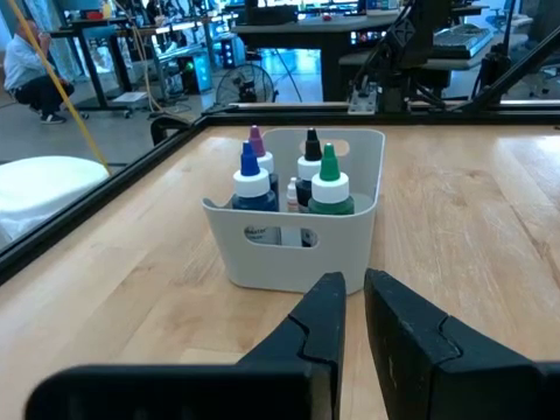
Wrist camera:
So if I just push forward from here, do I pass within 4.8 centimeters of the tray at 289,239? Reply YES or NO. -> NO
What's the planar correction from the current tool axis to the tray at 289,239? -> 3.2 centimeters to the left / 7.1 centimeters down
